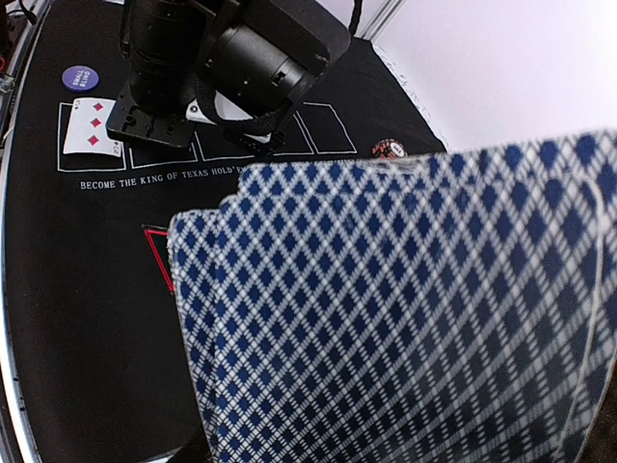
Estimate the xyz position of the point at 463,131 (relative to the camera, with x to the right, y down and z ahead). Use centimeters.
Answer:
(31.1, -20.0, 60.1)

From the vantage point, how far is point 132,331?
0.225 metres

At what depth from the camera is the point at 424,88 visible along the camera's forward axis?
0.659m

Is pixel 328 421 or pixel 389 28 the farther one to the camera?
pixel 389 28

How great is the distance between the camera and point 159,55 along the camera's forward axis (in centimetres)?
15.9

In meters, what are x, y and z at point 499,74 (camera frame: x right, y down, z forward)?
(0.361, -0.296, 0.508)

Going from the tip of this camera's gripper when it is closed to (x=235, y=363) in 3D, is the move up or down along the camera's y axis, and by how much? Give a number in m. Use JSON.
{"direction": "up", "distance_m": 0.030}

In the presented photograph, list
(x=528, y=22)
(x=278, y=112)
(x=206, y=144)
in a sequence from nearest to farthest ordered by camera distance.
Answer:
(x=278, y=112) → (x=206, y=144) → (x=528, y=22)

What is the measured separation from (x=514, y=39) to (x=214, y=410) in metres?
0.695

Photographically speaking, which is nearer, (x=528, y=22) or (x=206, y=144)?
(x=206, y=144)

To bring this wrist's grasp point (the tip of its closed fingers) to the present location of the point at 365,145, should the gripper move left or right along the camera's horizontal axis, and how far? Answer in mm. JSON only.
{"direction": "right", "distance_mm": 82}

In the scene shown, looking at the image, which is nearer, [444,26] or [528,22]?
[528,22]

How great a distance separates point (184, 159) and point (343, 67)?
398 mm

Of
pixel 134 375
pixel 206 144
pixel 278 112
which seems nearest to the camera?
pixel 278 112

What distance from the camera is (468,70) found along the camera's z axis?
22.16 inches

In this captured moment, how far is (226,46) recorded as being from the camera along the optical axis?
5.40 inches

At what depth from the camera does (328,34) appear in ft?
0.441

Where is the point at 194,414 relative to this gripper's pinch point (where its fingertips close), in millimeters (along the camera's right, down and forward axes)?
(-92, 91, 125)

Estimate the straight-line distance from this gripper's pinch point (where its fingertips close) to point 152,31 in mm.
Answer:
188

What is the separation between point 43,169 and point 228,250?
0.978ft

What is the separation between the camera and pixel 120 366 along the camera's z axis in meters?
0.207

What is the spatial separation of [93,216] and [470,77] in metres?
0.671

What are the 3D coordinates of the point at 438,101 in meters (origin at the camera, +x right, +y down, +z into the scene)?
(0.275, -0.276, 0.637)

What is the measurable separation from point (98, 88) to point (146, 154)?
118 millimetres

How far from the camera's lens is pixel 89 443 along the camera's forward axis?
0.532 ft

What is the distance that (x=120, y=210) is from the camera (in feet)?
0.863

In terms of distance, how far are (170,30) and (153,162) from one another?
18.3 centimetres
